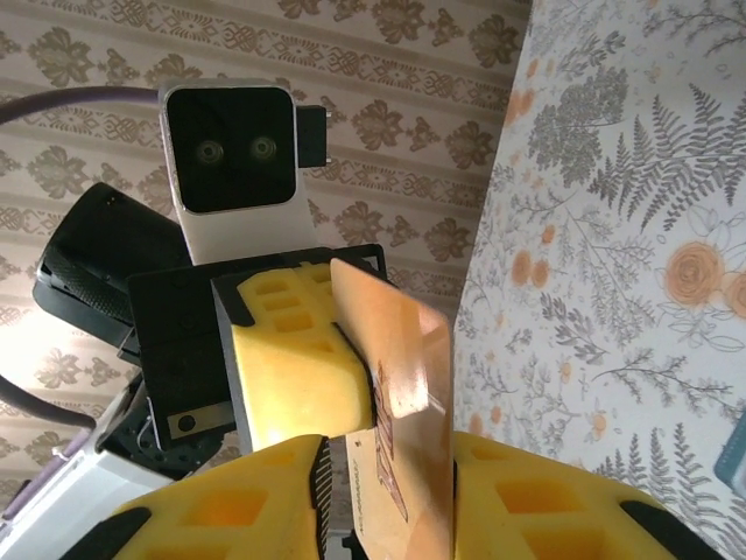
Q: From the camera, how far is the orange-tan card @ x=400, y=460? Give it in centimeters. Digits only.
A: 9.2
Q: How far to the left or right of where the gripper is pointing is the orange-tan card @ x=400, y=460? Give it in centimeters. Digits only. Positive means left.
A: -0.4
